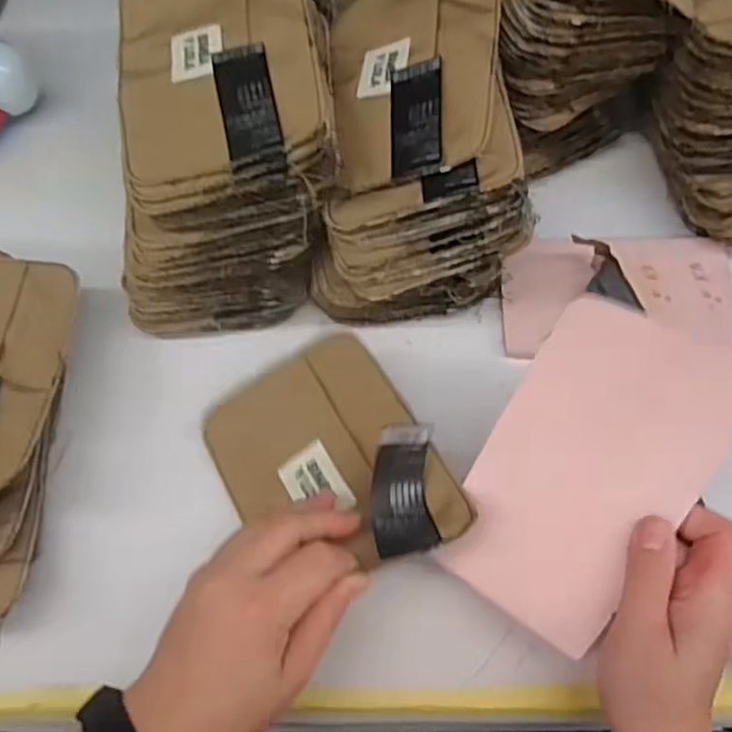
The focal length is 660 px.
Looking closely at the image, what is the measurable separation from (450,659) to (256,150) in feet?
1.088

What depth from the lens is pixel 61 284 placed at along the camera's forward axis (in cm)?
50.1

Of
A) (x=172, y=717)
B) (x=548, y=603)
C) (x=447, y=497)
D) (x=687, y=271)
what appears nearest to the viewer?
(x=172, y=717)

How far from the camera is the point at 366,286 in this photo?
1.497ft

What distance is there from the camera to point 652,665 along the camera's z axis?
0.298 metres

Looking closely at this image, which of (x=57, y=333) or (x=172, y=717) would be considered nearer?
(x=172, y=717)

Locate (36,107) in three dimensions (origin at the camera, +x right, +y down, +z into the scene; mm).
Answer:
(-314, -242, 679)

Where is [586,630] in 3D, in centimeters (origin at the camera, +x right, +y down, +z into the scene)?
(11.6, 13.9, 32.8)

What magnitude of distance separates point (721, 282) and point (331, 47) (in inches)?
13.58

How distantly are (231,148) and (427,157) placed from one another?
0.398ft

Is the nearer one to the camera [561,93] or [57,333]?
[57,333]

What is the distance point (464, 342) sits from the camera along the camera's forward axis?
0.505 meters

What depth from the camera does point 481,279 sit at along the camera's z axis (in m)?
0.470

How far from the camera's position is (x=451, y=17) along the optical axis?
0.492 meters

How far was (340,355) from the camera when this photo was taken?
0.452 metres

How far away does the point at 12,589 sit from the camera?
1.278 feet

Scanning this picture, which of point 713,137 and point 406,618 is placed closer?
point 406,618

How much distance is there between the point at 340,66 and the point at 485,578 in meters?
0.370

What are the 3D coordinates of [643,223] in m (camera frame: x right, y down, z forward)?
(0.228, -0.113, 0.551)

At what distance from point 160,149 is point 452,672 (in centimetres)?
37.1

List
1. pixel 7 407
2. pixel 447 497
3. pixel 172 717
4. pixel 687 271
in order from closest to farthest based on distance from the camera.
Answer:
pixel 172 717 → pixel 447 497 → pixel 7 407 → pixel 687 271

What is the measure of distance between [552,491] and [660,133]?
34.6 centimetres

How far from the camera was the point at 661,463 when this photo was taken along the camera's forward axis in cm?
33.9
